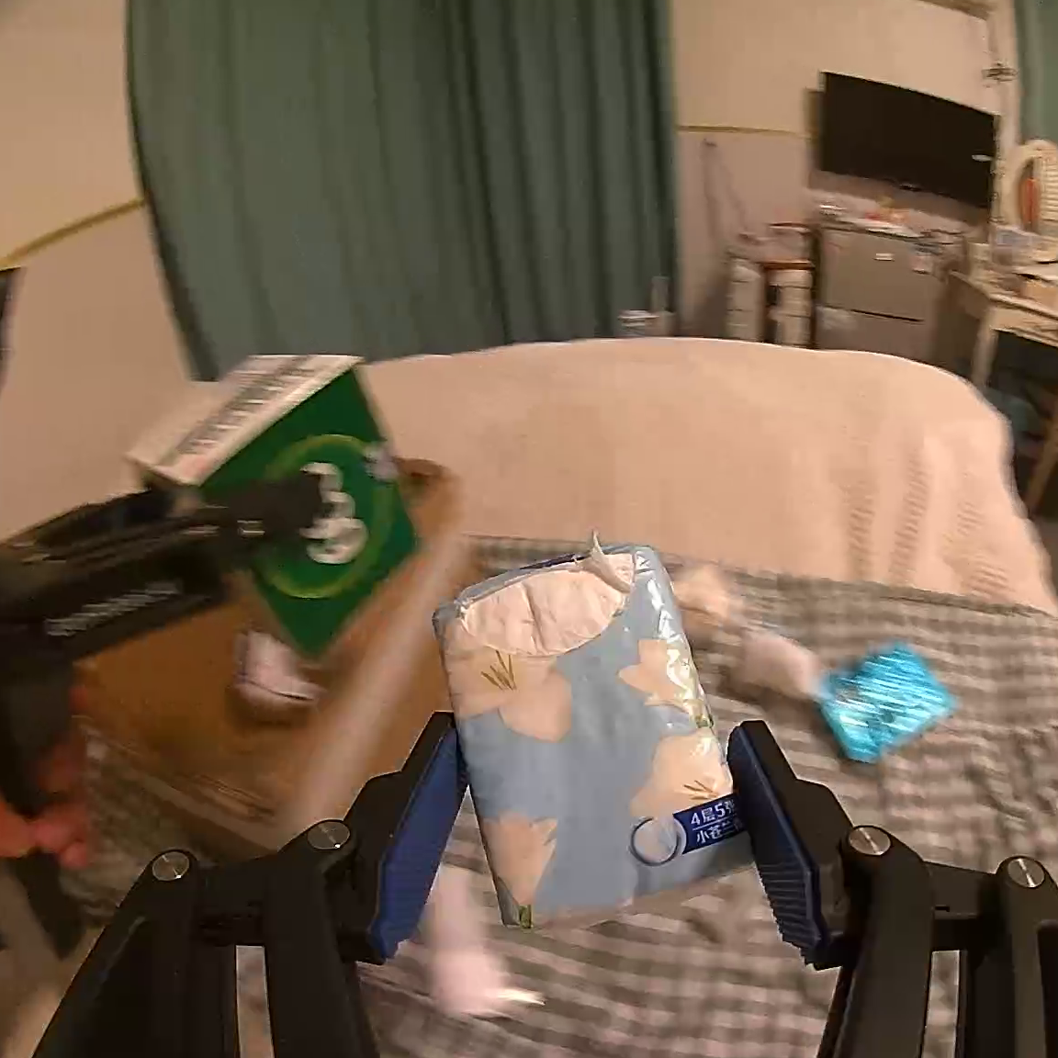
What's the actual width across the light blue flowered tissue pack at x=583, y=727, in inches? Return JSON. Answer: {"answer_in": 1.8}
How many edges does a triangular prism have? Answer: A triangular prism has nine edges.
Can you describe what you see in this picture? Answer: I see a bedroom where my gripper holds an opened, flower-patterned packet over a checked cloth on a bed, while another gripper on the left holds a green and white box.
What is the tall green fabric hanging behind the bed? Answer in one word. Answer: Curtain
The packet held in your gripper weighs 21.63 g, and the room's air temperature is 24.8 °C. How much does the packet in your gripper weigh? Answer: It weighs 21.63 g.
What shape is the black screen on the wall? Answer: It is rectangular.
